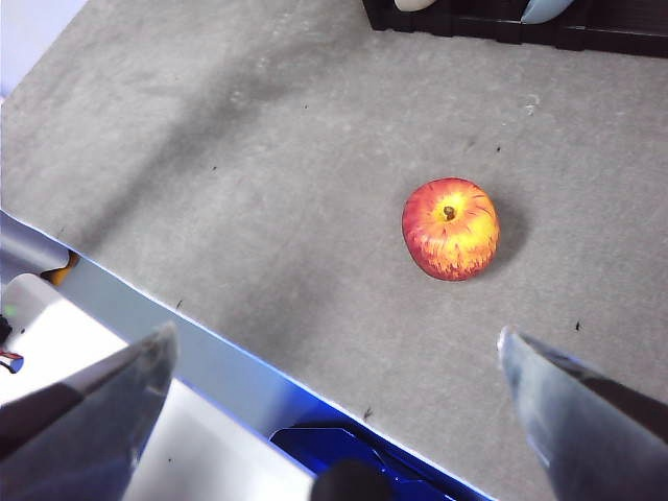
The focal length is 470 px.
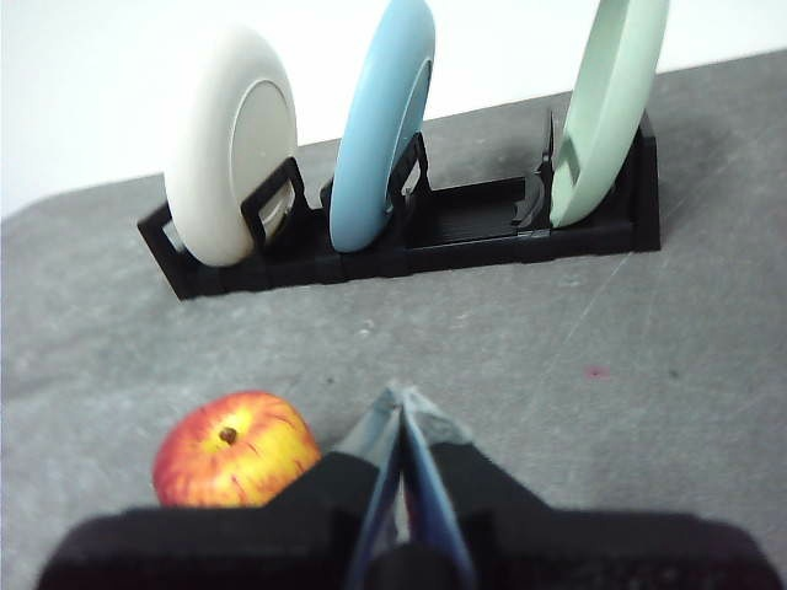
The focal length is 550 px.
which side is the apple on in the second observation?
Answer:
Left
